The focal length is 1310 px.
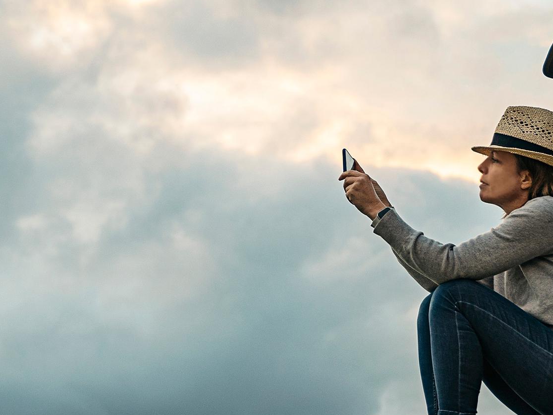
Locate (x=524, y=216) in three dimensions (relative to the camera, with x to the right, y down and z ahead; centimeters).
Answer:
(84, 4, 456)

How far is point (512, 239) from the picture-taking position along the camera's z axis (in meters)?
4.54

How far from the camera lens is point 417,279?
5.10 metres

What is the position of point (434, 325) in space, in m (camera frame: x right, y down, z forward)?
(0.50, 0.38, 4.23)

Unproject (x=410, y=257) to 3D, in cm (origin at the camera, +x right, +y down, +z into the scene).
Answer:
(46, 17, 455)

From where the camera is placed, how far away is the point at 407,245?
15.0 feet

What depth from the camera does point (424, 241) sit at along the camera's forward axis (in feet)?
14.9

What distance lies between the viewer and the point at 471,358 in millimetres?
4163

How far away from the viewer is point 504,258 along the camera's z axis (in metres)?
4.54

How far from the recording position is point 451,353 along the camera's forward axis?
4.17 m

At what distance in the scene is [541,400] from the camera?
431cm

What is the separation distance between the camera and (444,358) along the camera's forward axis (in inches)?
164
